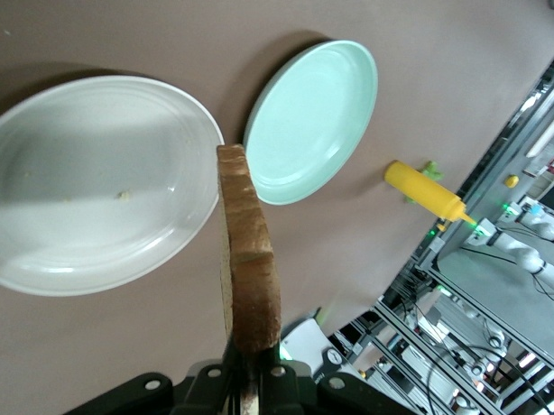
What's the distance from my viewpoint to the slice seen at [252, 263]?
Options: 108 mm | 74 mm
-> 108 mm
Compared with the beige plate seen at [92, 182], is point [253, 329] farther from the camera?
Options: Yes | No
-> No
what depth is point [410, 37] at
Options: 457 mm | 861 mm
-> 457 mm
Which of these two is further from the camera: point [141, 239], point [346, 299]?
Options: point [346, 299] | point [141, 239]
-> point [346, 299]
Tell me how far it is between point [141, 239] and the beige plate seen at [92, 182].
Options: 85 mm | 40 mm
-> 85 mm
What depth would a depth sensor at the camera report for point [296, 79]?
Options: 672 mm | 1272 mm | 355 mm | 2409 mm
-> 355 mm
Distance from camera: which is greater, point [79, 351] or point [67, 133]?
Options: point [67, 133] | point [79, 351]
-> point [79, 351]
